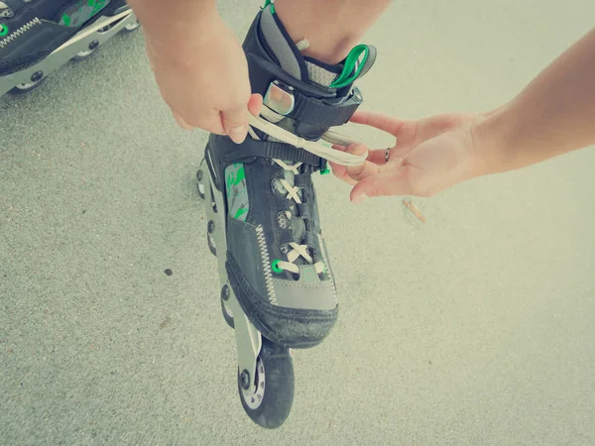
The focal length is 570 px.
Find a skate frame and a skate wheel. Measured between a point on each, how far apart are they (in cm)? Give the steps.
Skate frame: at (240, 317), depth ≈ 52.0 cm
Skate wheel: at (269, 387), depth ≈ 49.0 cm
Offset across the image ≈ 6.1 cm
Depth offset = 52.0 − 49.0 = 3.0 cm
Distance = √(offset across the image² + depth offset²) = √(6.1² + 3.0²) = 6.8 cm
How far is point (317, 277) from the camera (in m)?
0.51
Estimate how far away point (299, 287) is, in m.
0.50
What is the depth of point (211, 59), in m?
0.39
